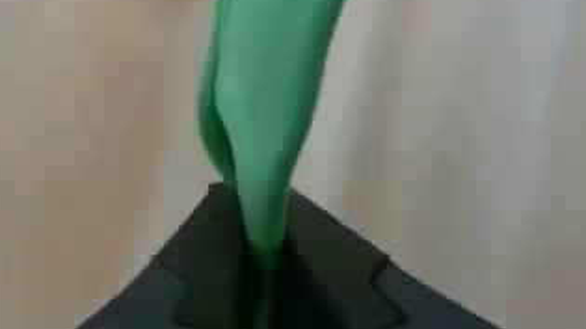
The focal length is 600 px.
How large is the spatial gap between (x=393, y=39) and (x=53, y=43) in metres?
0.09

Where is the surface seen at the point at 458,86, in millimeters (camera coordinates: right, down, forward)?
(42, -20, 162)

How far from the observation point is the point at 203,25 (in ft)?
0.48

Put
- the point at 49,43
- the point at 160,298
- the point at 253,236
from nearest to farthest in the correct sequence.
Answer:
the point at 160,298 < the point at 253,236 < the point at 49,43

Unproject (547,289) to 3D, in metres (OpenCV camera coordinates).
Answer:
(0.063, 0.031, 0.167)

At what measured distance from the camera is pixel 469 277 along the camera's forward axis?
162 millimetres

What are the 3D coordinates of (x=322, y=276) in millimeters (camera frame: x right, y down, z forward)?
(3, 13, 74)

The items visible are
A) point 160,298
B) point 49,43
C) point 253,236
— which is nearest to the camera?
point 160,298

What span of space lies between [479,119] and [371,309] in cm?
10.7

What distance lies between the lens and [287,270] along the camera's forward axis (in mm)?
84

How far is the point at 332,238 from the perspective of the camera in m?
0.09

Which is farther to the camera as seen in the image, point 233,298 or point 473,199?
point 473,199

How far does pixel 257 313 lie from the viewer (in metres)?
0.09

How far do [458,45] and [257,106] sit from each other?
9.7 centimetres

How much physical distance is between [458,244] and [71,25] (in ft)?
0.36

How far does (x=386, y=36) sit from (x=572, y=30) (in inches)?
2.01

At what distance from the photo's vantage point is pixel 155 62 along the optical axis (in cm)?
14.4

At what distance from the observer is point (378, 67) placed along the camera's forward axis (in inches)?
6.17

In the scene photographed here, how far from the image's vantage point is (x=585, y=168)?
16.9 cm

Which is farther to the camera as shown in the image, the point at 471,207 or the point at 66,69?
the point at 471,207

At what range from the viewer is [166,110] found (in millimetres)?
145

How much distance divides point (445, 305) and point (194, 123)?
91mm
